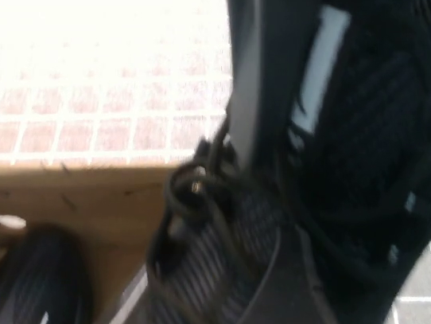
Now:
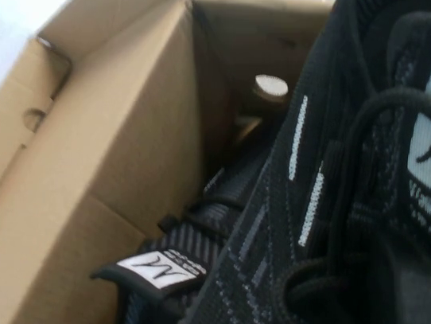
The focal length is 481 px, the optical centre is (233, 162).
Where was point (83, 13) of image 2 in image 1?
out of view
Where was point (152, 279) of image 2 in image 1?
out of view
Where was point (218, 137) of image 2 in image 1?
out of view
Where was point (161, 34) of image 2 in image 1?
out of view
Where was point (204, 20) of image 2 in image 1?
out of view
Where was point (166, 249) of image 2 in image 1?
out of view
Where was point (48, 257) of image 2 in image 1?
out of view
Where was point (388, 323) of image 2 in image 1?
on the gripper
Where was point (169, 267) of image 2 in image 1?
out of view
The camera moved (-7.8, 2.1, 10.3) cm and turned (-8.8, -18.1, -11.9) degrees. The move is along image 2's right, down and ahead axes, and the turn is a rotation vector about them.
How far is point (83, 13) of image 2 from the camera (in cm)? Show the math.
In image 1: out of view, so can't triangulate
Depth ~ 33.8 cm
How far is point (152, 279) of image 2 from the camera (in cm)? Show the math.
In image 1: out of view, so can't triangulate
Depth ~ 20.6 cm
